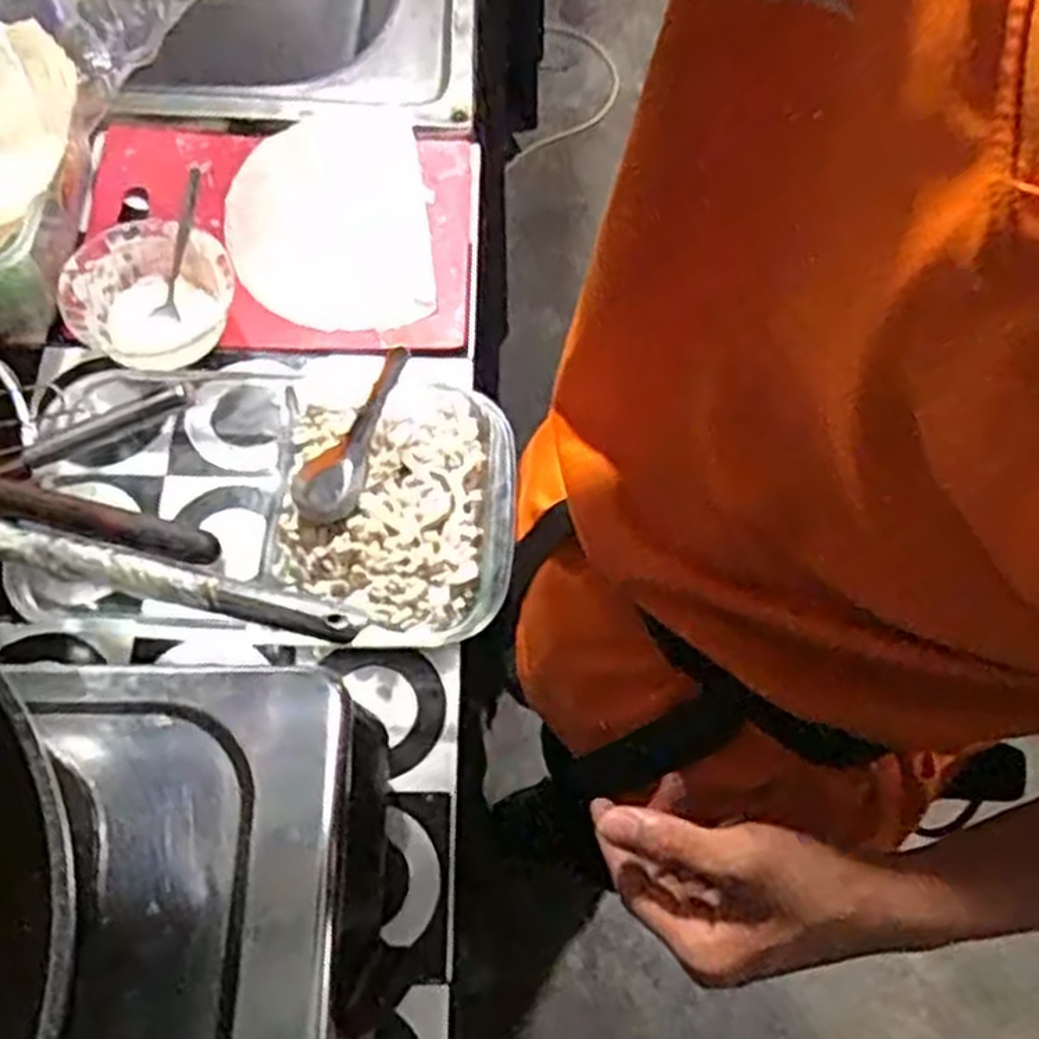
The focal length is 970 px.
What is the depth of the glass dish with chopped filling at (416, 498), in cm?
60.0
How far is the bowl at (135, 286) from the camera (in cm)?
64.5
